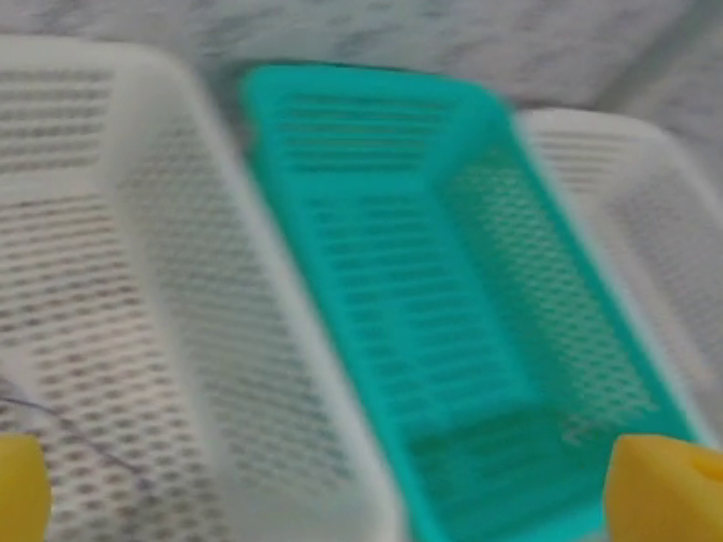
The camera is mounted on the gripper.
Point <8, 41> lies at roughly 40 centimetres from the camera.
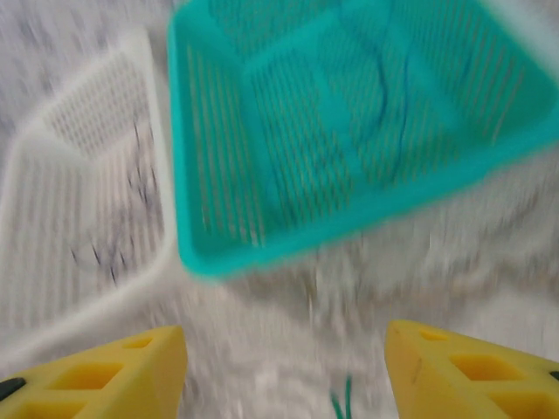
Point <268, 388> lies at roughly 29 centimetres from the camera.
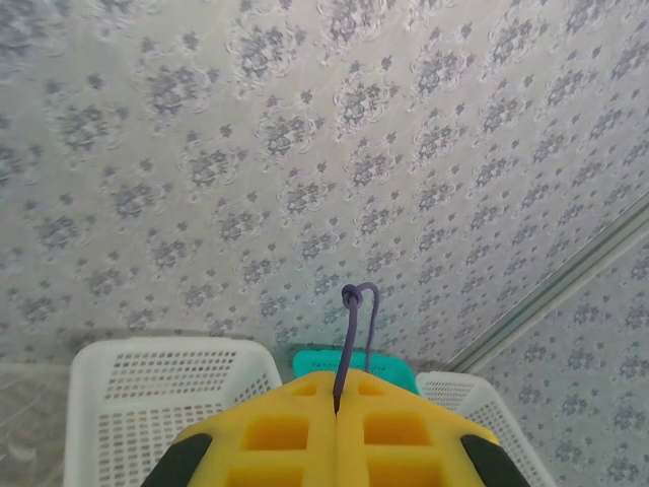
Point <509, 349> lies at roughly 87 centimetres from the camera.
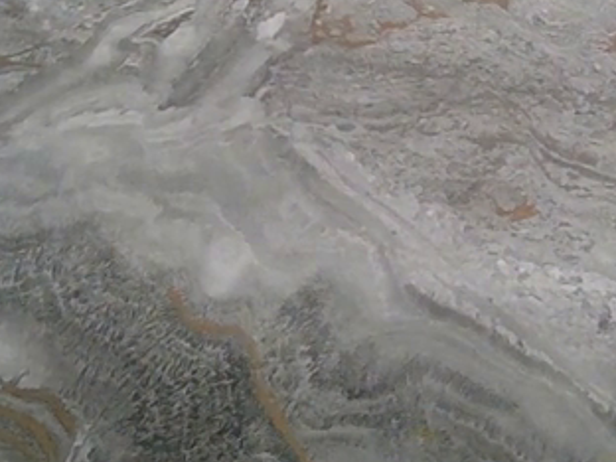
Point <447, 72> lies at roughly 20 centimetres from the camera.
